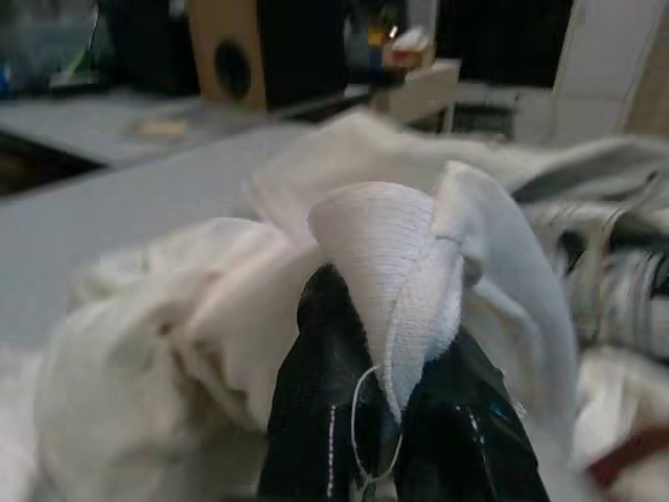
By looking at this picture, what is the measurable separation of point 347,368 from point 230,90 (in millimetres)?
954

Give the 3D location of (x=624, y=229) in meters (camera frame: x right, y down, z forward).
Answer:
(0.191, -0.015, 0.281)

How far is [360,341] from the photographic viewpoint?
6.3 centimetres

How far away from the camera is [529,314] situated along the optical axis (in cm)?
11.0

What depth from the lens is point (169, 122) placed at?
83.4 centimetres

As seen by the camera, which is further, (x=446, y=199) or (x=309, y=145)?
(x=309, y=145)

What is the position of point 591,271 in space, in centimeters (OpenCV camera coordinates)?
(15.6, 1.3, 26.1)

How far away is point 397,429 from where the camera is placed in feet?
0.197

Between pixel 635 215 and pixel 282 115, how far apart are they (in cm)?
72.5

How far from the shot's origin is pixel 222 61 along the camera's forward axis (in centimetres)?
89.0

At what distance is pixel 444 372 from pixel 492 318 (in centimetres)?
5.6

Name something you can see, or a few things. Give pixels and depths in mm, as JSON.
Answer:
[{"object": "white shirt", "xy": [417, 272], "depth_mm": 63}]

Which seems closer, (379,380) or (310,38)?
(379,380)

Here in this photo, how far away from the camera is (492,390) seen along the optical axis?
60 mm

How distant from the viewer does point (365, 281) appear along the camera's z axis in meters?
0.065

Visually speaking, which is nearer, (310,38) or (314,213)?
(314,213)

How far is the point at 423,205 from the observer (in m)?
0.070

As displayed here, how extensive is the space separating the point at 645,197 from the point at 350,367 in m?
0.410
